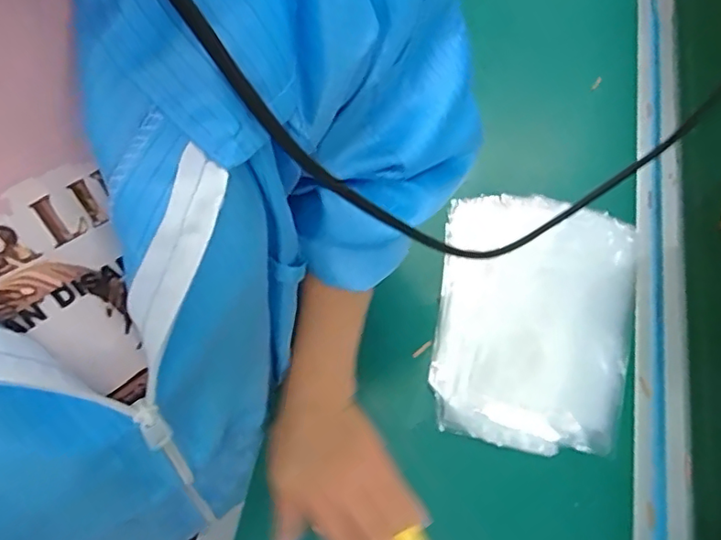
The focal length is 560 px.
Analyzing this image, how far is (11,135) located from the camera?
17.0cm

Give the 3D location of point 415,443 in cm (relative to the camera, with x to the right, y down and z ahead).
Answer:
(4.6, 14.5, 46.0)

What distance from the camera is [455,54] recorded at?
33.1cm

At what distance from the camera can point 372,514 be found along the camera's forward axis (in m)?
0.409

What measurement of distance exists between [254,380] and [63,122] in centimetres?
21.0

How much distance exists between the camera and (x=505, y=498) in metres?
0.442

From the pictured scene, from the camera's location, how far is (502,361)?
18.99 inches

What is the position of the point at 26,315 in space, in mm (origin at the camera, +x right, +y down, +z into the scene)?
(-109, 15, 184)

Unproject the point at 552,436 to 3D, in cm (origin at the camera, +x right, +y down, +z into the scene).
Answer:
(15.7, 13.6, 45.1)

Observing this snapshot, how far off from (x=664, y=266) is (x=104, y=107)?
522 mm

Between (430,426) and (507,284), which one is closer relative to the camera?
(430,426)

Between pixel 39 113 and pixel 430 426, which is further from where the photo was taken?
pixel 430 426

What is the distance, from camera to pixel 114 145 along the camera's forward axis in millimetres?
178

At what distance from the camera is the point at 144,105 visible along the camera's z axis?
180mm

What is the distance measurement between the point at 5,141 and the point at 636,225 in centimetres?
54.4

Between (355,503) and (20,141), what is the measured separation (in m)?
0.335

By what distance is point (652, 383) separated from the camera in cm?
48.0

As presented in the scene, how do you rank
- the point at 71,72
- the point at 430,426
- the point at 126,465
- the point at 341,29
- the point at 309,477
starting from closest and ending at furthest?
the point at 71,72
the point at 341,29
the point at 126,465
the point at 309,477
the point at 430,426

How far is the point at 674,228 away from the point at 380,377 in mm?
332

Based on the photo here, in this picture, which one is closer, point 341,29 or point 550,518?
point 341,29

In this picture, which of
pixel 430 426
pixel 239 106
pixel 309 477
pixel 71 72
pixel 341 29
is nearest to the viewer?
pixel 71 72

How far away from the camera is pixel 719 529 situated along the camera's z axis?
462 mm

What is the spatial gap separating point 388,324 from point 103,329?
322 mm
